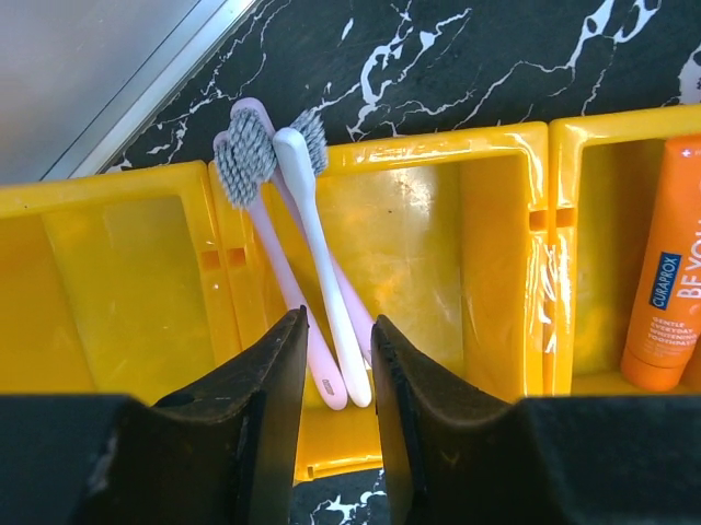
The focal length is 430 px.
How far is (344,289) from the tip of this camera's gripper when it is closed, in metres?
0.04

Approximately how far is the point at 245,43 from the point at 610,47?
0.596 feet

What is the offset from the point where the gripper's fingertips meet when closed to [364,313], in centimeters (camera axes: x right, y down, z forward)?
(1.2, 0.4, 5.7)

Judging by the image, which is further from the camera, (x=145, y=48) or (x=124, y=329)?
(x=124, y=329)

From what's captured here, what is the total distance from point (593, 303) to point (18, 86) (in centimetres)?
30.6

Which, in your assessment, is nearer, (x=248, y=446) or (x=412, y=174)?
(x=248, y=446)

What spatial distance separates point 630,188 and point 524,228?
113 mm

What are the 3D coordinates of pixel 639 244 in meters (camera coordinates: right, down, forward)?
(0.165, -0.012, 0.236)

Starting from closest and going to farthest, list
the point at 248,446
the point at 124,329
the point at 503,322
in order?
the point at 248,446
the point at 503,322
the point at 124,329

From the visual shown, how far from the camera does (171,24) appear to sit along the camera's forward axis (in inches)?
8.00

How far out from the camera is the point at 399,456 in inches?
2.90

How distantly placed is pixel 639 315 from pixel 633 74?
0.409 ft

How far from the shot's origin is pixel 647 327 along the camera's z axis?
22.1 cm

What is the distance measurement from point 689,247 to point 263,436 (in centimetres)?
20.9

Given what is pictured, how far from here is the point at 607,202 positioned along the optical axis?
0.756 ft

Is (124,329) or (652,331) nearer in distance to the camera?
(652,331)

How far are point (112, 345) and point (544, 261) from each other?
229 millimetres

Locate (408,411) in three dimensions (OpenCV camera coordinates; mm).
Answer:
(10, 24, 69)

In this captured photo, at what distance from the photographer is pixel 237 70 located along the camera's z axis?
21.0cm

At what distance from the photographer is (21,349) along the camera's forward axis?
19.9 cm

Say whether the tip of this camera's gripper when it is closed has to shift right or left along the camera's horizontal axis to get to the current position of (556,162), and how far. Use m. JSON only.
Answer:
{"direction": "right", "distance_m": 0.077}

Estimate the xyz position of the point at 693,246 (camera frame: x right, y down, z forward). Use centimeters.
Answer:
(15.7, -0.8, 18.9)

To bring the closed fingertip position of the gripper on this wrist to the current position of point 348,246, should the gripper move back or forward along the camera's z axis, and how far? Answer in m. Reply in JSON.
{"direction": "forward", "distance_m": 0.085}

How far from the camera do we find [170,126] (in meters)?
0.22

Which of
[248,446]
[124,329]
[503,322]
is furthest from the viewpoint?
[124,329]

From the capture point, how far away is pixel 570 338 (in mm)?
169

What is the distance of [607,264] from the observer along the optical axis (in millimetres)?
241
